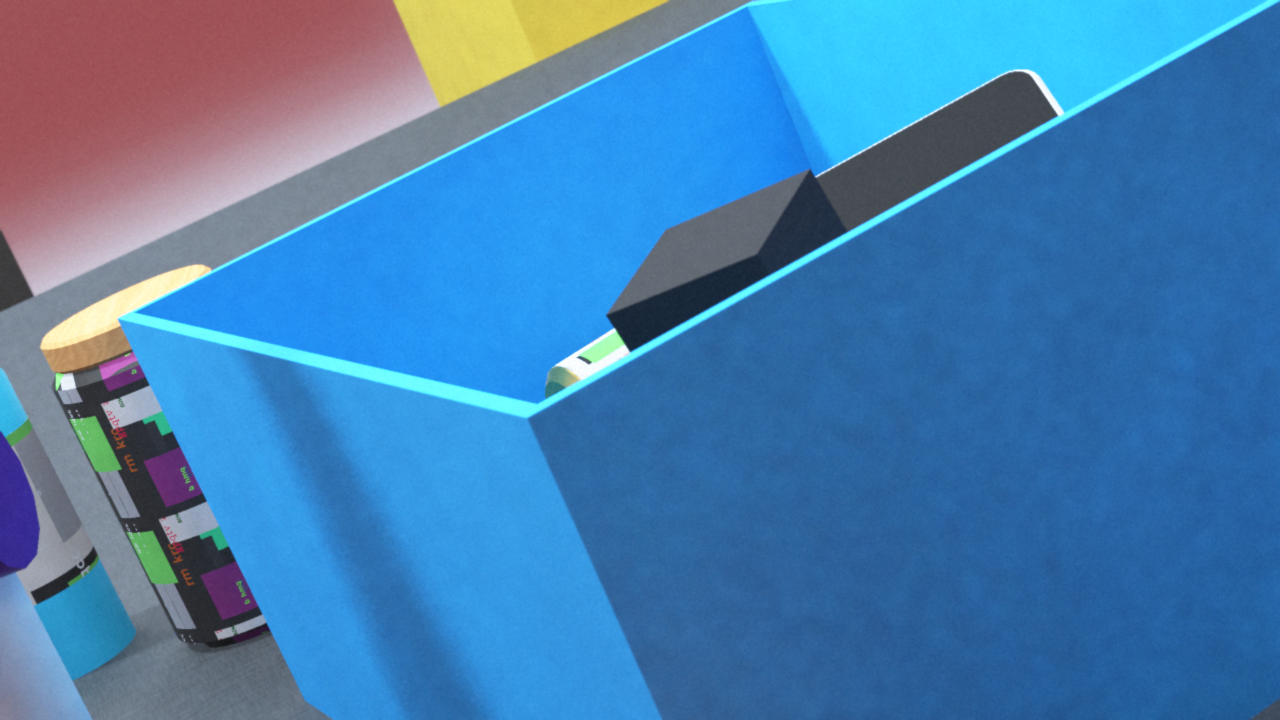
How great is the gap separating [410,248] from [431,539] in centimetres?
29.9

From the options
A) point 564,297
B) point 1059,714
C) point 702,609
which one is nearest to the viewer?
point 702,609

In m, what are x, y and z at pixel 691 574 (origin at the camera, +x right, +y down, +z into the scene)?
(0.012, 0.050, 0.549)

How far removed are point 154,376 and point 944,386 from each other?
39.7 centimetres

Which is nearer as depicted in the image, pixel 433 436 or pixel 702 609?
pixel 702 609

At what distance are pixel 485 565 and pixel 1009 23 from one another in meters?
0.324

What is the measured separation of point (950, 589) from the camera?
581 millimetres

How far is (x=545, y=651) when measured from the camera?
0.605 meters

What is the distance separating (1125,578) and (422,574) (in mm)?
201

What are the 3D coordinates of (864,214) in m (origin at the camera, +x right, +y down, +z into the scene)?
(0.070, -0.045, 0.729)

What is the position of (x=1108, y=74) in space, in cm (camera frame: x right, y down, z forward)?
(15.9, -9.7, 79.4)

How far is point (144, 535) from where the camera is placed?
40.25 inches

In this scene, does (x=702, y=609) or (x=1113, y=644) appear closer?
(x=702, y=609)

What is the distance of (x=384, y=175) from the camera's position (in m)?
2.143

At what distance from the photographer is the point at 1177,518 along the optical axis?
0.610m

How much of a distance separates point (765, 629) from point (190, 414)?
0.357 meters

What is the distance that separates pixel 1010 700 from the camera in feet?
1.939

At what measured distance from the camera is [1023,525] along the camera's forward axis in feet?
1.932

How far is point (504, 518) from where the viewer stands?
580 mm

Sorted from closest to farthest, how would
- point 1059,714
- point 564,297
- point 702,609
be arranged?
1. point 702,609
2. point 1059,714
3. point 564,297

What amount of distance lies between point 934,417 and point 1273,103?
0.130 m

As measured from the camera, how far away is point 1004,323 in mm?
582

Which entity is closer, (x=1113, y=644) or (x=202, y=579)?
(x=1113, y=644)
